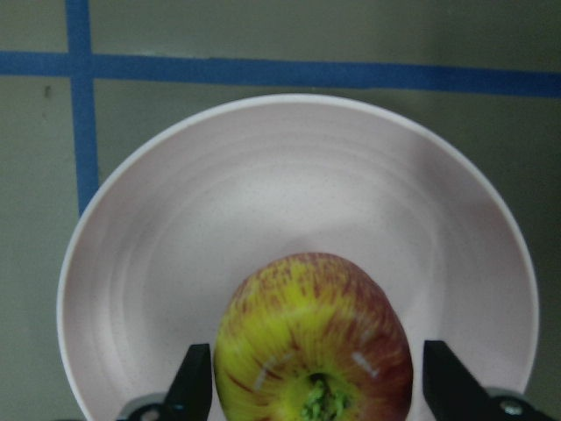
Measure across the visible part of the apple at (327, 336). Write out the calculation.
Actual size ≈ 6.0 cm
Opposite edges: (216, 336), (405, 336)
Size in the image = 405 - 216 = 189 px
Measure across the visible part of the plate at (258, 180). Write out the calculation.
Actual size ≈ 18.3 cm
Opposite edges: (65, 256), (530, 257)
Size in the image = √((530 - 65)² + (257 - 256)²) = 465 px
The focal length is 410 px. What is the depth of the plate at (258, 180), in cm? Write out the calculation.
Distance = focal length × actual size / size in the image = 410 × 18.3 / 465 = 16.1 cm
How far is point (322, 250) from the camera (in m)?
0.18
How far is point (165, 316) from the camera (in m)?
0.19
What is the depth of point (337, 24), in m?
0.17
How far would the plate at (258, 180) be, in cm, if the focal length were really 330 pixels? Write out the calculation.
Distance = focal length × actual size / size in the image = 330 × 18.3 / 465 = 13.0 cm
